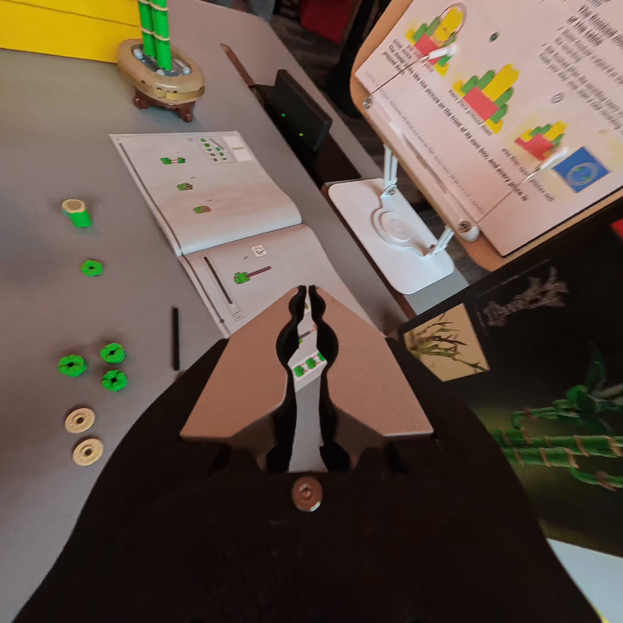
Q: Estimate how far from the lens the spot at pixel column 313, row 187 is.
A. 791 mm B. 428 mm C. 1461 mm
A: B
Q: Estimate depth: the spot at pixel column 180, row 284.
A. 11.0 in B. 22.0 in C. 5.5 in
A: A
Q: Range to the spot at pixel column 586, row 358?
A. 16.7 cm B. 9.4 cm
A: A
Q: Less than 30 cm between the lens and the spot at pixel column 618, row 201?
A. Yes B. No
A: A
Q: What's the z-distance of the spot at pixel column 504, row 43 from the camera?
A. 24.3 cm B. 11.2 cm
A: A
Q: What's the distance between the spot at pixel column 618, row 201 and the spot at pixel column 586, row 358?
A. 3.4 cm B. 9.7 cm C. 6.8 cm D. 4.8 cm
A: B
